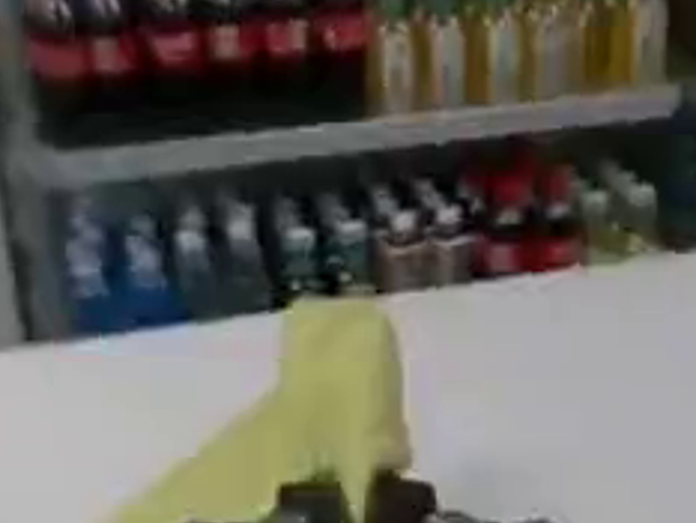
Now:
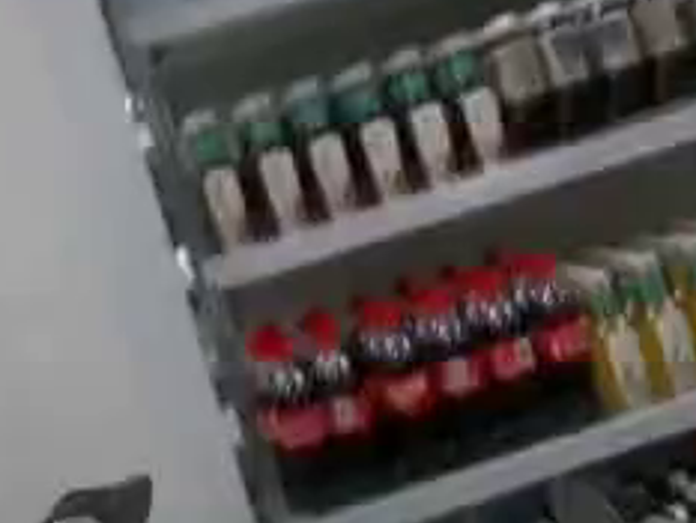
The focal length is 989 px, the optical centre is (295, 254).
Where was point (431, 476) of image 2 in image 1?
[180, 135]
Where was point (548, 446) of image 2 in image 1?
[305, 131]
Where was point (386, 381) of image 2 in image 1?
[155, 33]
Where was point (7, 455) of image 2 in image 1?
out of view
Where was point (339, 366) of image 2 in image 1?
[109, 7]
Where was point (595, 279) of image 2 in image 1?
out of view
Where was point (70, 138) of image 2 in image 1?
out of view
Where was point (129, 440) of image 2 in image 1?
out of view
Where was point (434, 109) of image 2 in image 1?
out of view
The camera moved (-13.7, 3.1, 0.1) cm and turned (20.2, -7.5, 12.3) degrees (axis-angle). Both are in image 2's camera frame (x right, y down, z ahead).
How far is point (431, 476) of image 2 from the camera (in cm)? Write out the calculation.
Same point in image 1: (180, 135)
Lens distortion: small
With the camera's turn undone = (180, 135) rotated by (-20.2, 7.5, -12.3) degrees = (324, 500)
Shift in x = 324 - 431 = -107 px
Pixels from centre = 324 - 295 = 29 px
Depth = (focal length * move right - pixels from centre * move ahead) / shift = (989 * (-13.7) - 29 * 0.1) / (-107) = (-13549.3 - 2.9) / (-107) = -13552.2 / (-107) = 126.7 cm
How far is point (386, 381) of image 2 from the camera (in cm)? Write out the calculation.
Same point in image 1: (155, 33)
Lens distortion: small
With the camera's turn undone = (155, 33) rotated by (-20.2, 7.5, -12.3) degrees = (281, 405)
Shift in x = 281 - 386 = -105 px
Pixels from centre = 281 - 295 = -14 px
Depth = (focal length * move right - pixels from centre * move ahead) / shift = (989 * (-13.7) - (-14) * 0.1) / (-105) = (-13549.3 - (-1.4)) / (-105) = -13547.9 / (-105) = 129.0 cm
